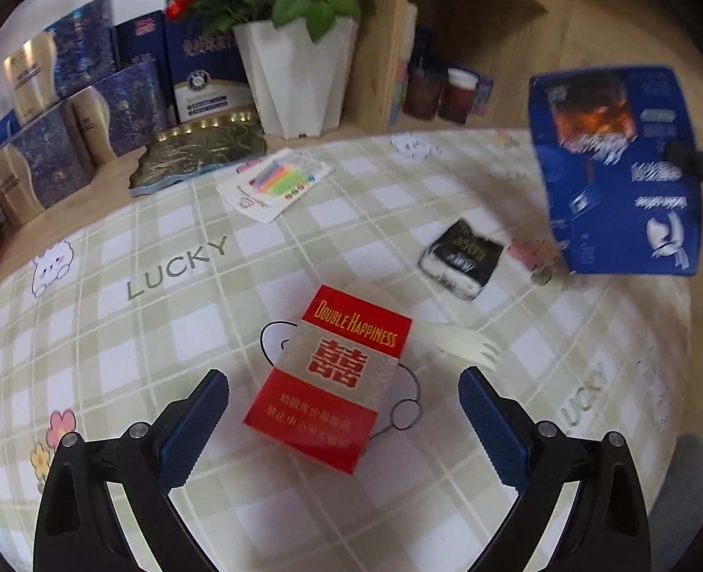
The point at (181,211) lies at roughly 9 in from the camera.
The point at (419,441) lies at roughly 5 in from the camera.
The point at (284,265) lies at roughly 8 in from the camera.
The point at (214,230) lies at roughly 8 in from the camera.
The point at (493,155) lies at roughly 15 in from the camera.
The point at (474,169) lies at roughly 13 in from the camera.
